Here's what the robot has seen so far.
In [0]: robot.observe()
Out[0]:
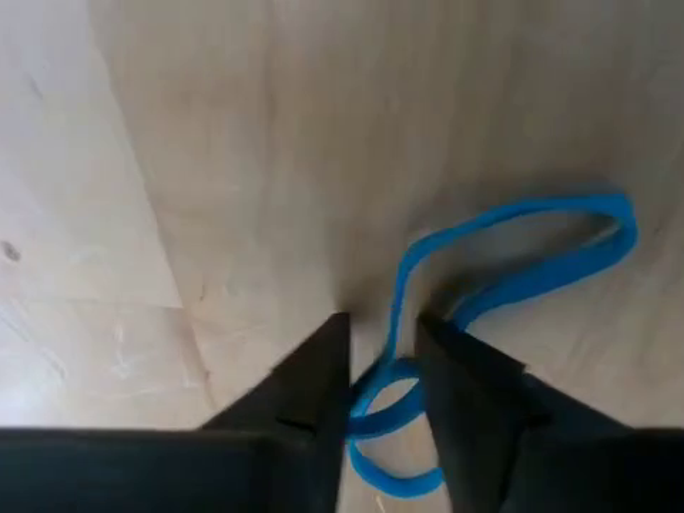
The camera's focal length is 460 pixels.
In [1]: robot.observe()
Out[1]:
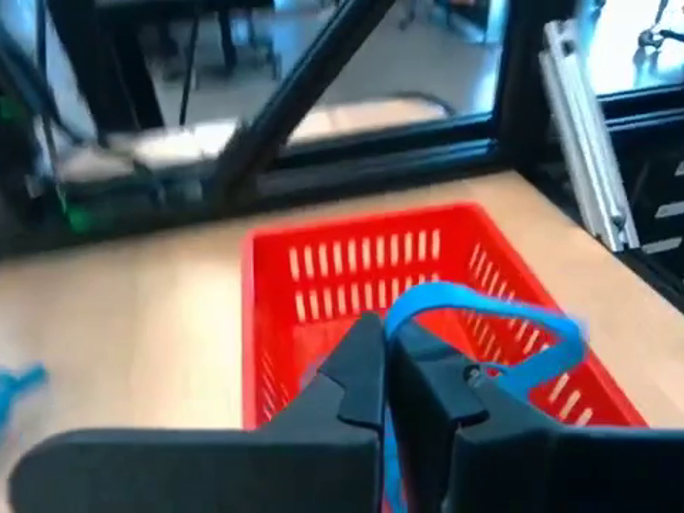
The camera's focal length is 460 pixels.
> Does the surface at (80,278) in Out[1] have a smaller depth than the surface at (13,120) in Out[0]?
no
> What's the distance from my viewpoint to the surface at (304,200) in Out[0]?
~0.085 metres
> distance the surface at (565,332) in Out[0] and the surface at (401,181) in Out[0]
~0.054 metres
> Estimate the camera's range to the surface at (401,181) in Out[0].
~0.081 metres
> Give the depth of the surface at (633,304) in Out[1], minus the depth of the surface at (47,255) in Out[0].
0.138 metres
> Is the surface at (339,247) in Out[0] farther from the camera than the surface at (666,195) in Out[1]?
no
